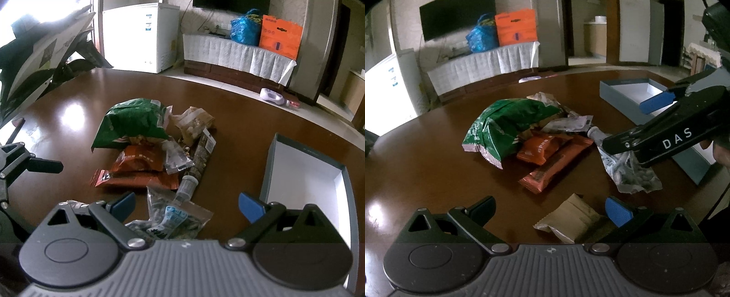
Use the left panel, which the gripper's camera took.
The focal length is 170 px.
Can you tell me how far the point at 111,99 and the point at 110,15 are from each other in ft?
6.379

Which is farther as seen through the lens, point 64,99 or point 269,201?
point 64,99

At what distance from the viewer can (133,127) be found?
0.780ft

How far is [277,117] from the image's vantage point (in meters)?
0.383

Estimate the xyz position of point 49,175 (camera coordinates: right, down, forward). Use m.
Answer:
(-0.232, 0.042, 0.219)

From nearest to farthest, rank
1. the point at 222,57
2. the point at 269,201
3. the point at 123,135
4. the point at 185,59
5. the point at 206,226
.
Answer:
1. the point at 206,226
2. the point at 269,201
3. the point at 123,135
4. the point at 222,57
5. the point at 185,59

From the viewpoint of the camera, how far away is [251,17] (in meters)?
1.205

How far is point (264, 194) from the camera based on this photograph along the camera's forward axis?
0.615 ft

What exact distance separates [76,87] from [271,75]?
1.661 meters

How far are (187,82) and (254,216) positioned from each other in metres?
0.458

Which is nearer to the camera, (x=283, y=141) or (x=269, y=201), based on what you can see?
(x=269, y=201)

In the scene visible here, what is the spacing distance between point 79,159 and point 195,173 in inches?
7.71

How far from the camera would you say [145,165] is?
230mm

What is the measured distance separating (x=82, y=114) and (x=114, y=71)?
316 millimetres

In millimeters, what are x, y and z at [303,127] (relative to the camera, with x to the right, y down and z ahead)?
(310, -62, 364)

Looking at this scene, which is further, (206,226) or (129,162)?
(129,162)

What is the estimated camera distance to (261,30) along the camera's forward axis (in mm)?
1232

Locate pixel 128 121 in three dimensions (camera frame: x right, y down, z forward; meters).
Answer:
(-0.082, -0.043, 0.234)

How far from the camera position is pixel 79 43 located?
0.802 metres

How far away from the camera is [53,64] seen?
25.38 inches

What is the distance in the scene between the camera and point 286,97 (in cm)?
151.1

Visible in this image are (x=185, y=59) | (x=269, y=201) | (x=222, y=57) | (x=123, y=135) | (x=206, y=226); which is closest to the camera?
(x=206, y=226)

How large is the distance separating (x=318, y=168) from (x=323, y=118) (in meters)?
1.897
